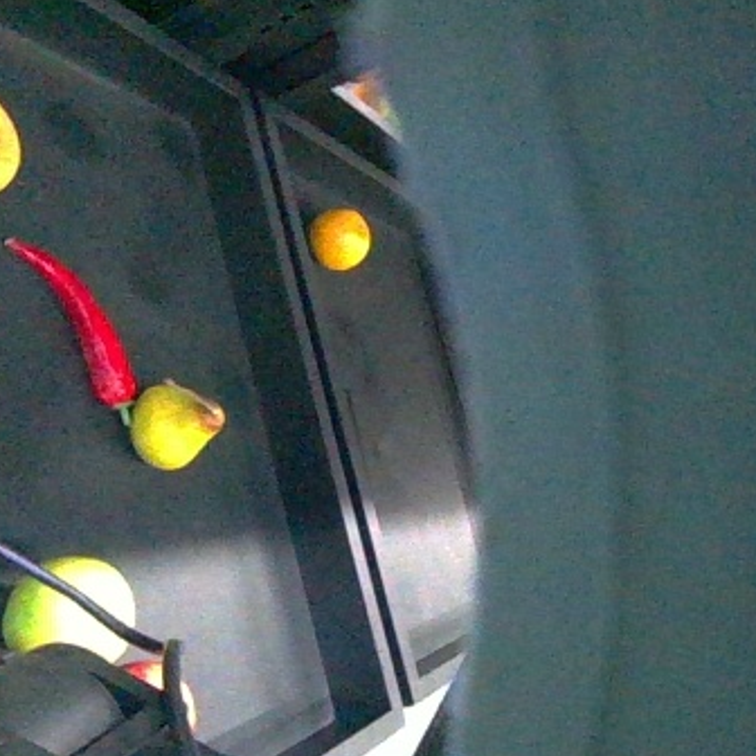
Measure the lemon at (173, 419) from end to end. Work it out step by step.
Real size ≈ 6.9 cm
Opposite edges: (140, 456), (196, 394)
Size in the image = √((196 − 140)² + (456 − 394)²) = 84 px
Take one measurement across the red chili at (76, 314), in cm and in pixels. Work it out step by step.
Real size ≈ 14.1 cm
Opposite edges: (37, 248), (130, 404)
Size in the image = √((130 − 37)² + (404 − 248)²) = 182 px
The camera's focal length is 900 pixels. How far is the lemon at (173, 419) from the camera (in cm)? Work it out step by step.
Depth = focal length × real size / size in the image = 900 × 6.9 / 84 = 73.9 cm
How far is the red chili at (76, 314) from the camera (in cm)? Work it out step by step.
Depth = focal length × real size / size in the image = 900 × 14.1 / 182 = 69.7 cm
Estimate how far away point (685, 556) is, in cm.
7.7
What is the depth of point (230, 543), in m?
0.836
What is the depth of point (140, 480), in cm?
75.2
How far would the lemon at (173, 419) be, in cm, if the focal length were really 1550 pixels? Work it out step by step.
Depth = focal length × real size / size in the image = 1550 × 6.9 / 84 = 127.3 cm
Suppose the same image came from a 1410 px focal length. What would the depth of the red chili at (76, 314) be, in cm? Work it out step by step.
Depth = focal length × real size / size in the image = 1410 × 14.1 / 182 = 109.2 cm
